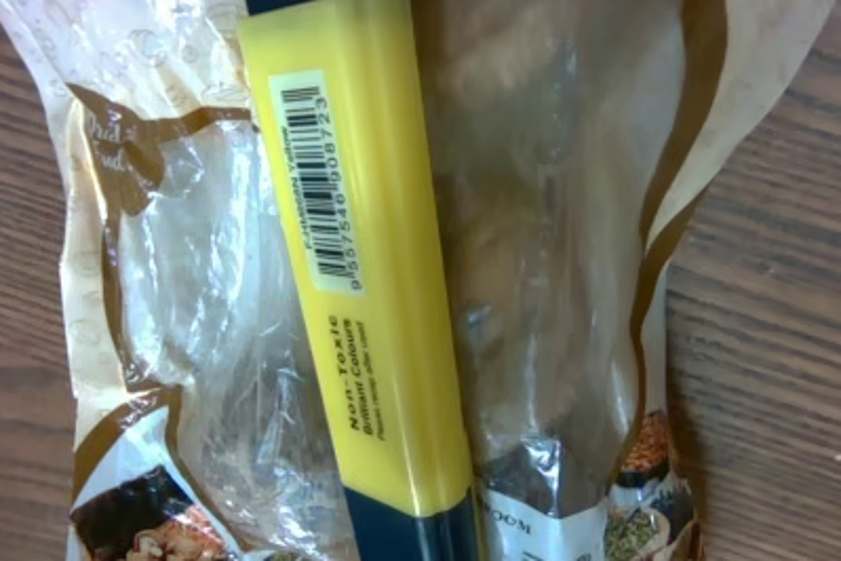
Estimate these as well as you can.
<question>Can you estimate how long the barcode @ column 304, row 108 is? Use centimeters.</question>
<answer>2.9 cm</answer>
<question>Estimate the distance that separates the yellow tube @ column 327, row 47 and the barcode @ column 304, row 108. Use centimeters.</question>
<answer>0.9 cm</answer>
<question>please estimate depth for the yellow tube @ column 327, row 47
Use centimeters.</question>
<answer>8.3 cm</answer>
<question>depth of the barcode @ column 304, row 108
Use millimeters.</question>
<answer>89 mm</answer>
